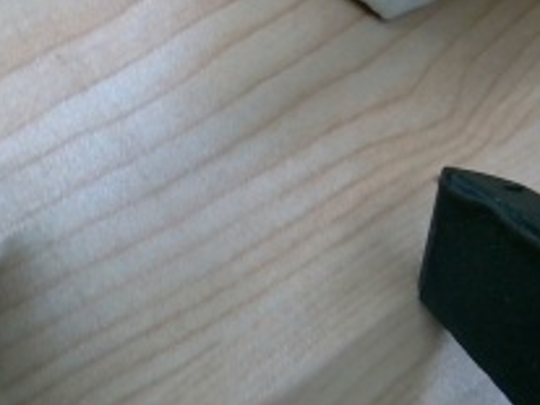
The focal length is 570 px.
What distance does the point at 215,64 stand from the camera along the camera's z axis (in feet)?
0.38

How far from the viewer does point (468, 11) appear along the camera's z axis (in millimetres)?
132

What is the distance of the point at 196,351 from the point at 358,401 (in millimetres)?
28

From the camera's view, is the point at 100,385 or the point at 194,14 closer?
the point at 100,385

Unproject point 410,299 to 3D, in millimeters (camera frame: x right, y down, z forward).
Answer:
(24, 17, 106)

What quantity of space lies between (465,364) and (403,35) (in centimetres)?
6.7

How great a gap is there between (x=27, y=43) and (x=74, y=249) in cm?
4.6

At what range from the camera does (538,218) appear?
0.08m

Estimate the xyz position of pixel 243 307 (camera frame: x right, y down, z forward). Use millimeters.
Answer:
(-5, 18, 99)

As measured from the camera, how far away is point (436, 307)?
99 millimetres

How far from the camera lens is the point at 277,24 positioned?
122 millimetres

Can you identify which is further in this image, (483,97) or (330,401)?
(483,97)

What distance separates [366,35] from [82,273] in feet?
0.25

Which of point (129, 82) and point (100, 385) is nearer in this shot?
point (100, 385)

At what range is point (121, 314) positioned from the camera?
0.10 m

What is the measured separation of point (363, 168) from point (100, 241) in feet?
0.17

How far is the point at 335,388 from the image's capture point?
0.10 metres

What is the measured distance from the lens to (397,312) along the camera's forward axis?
0.10 meters

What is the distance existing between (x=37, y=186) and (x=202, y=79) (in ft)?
0.13

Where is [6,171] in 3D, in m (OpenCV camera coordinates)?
(-0.049, -0.006, 0.100)

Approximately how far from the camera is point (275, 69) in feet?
0.39
